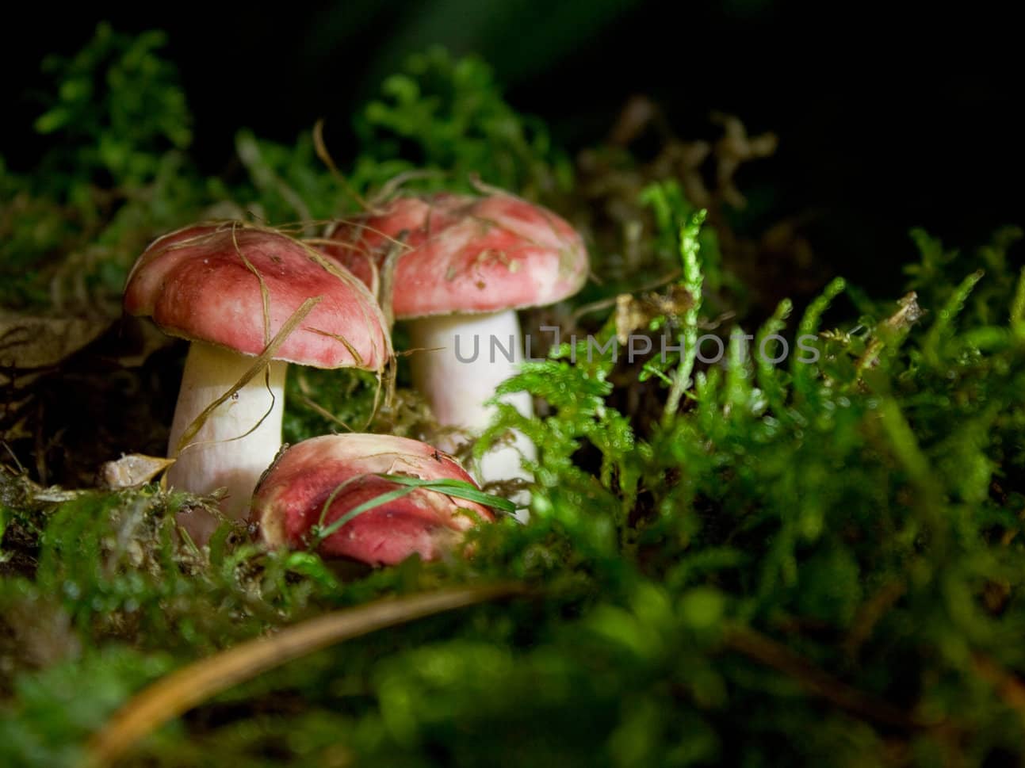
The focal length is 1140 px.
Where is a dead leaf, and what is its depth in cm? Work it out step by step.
Position in the image: (132, 470)
Endpoints: (98, 478), (174, 461)
Apparent span = sqrt((174 - 98)^2 + (478 - 461)^2) = 78 px
True span ≈ 1.5 cm
Distance from the camera = focal length * true span / apparent span = 1140 * 1.5 / 78 = 21.9 cm
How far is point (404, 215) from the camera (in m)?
0.272
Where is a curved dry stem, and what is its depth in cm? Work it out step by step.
Position in the image: (249, 372)
Endpoints: (174, 455), (320, 296)
Apparent span = sqrt((320 - 174)^2 + (455 - 296)^2) = 216 px
True span ≈ 4.0 cm
Distance from the camera = focal length * true span / apparent span = 1140 * 4.0 / 216 = 21.1 cm
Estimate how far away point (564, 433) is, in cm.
21.7
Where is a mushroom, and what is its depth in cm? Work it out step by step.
Position in the image: (232, 341)
Endpoints: (202, 541), (270, 229)
Apparent span = sqrt((270 - 202)^2 + (541 - 229)^2) = 319 px
True span ≈ 6.2 cm
Distance from the camera = focal length * true span / apparent span = 1140 * 6.2 / 319 = 22.2 cm
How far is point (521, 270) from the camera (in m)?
0.259
